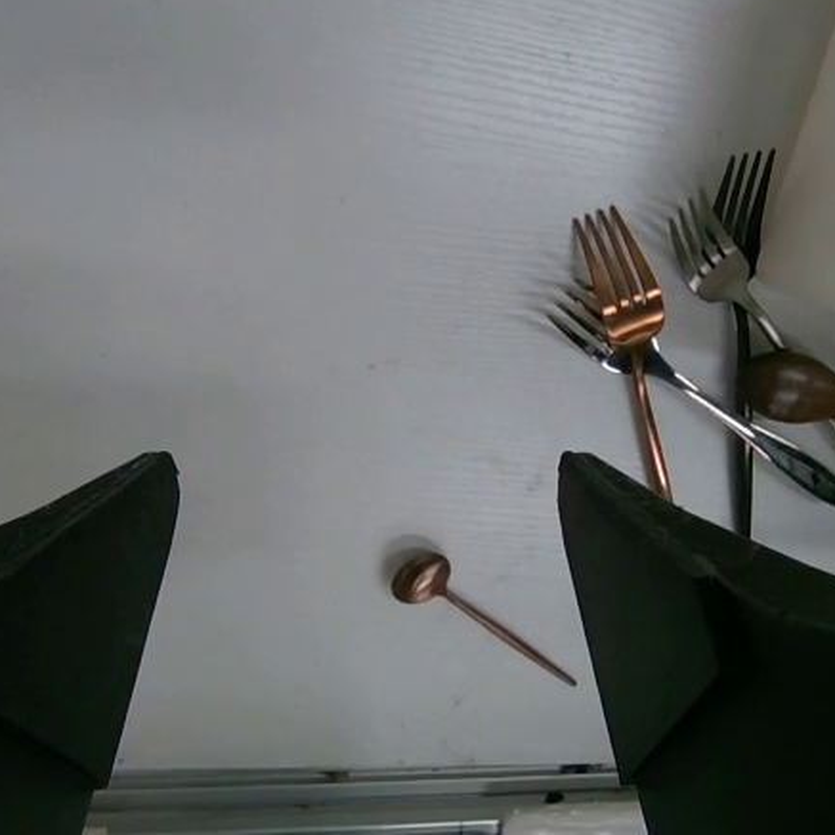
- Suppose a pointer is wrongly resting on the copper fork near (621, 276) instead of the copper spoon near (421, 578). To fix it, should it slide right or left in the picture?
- Left.
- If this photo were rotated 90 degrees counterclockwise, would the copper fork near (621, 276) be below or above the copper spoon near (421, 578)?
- Above.
